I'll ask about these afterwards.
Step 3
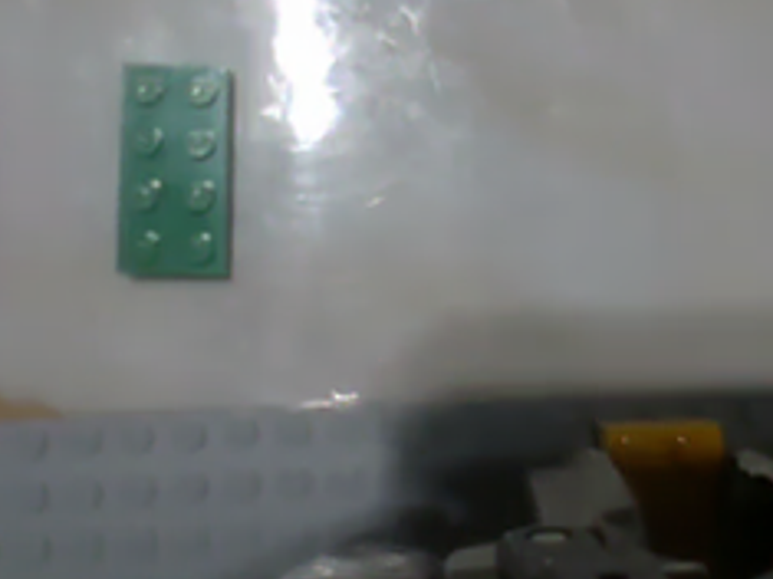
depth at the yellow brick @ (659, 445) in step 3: 20.0 cm
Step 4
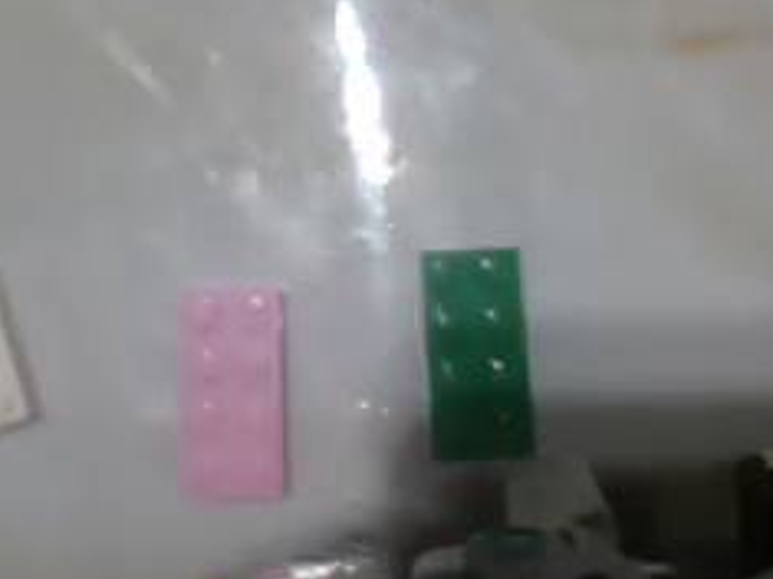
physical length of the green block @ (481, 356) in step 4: 3.3 cm
